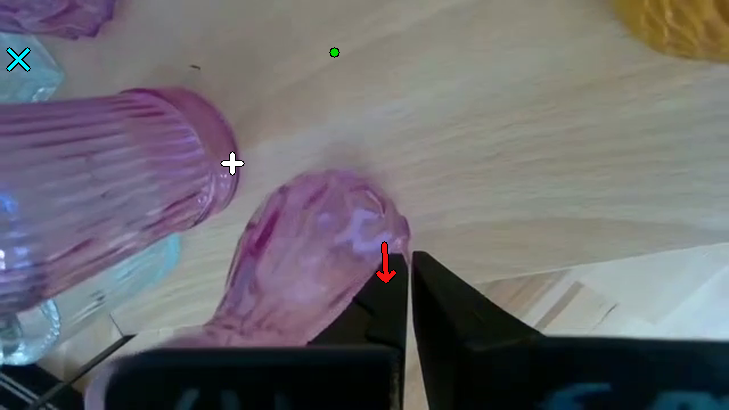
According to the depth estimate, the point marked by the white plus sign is 16.6 centimetres from the camera.
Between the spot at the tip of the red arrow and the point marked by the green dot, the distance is 10.0 centimetres.
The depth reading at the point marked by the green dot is 14.5 centimetres.
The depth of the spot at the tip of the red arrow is 8.4 centimetres.
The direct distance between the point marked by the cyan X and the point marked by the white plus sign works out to 12.7 centimetres.
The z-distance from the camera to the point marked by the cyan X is 18.3 centimetres.
